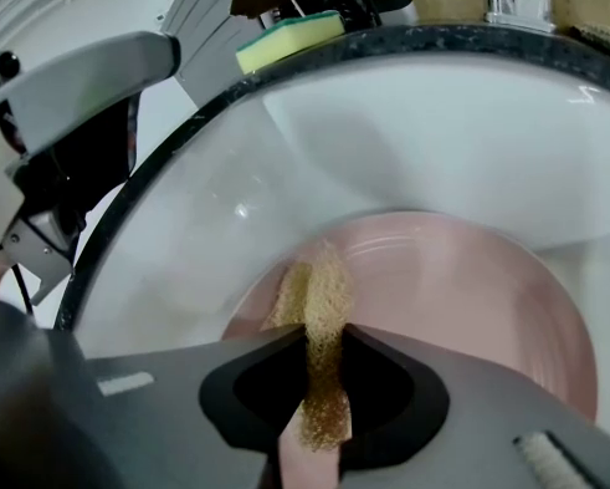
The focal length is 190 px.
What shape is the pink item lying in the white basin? The pink item is round.
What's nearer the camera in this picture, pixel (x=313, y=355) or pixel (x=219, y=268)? pixel (x=313, y=355)
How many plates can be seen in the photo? There is one plate.
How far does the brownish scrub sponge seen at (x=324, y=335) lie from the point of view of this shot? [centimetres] 9.6 centimeters
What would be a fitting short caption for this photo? Gripper scrubbing dishware in a basin
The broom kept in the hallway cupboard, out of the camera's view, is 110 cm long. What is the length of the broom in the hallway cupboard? The broom is 110 cm long.
